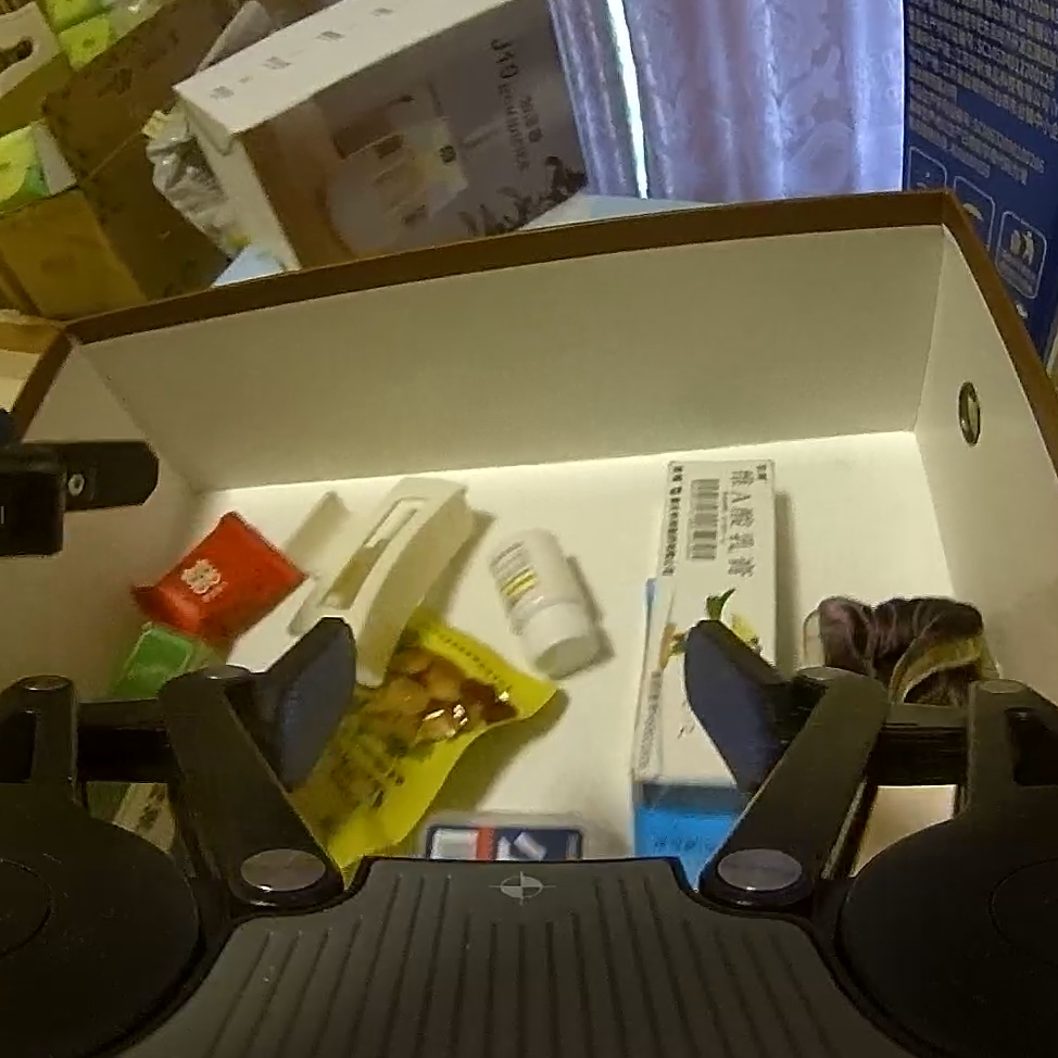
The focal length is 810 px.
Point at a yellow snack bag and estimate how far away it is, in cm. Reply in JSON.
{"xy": [414, 722], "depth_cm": 26.3}
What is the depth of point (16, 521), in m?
0.152
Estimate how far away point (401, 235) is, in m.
0.416
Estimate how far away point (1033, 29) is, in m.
0.187
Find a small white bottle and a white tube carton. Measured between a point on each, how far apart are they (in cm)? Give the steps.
Small white bottle: pixel (550, 592), depth ≈ 27.7 cm
White tube carton: pixel (713, 549), depth ≈ 26.0 cm
Offset in the image plane ≈ 5.6 cm
Depth offset = 27.7 - 26.0 = 1.7 cm
Straight-line distance = √(offset in the image plane² + depth offset²) = √(5.6² + 1.7²) = 5.9 cm
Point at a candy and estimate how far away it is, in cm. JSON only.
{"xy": [218, 581], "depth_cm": 31.3}
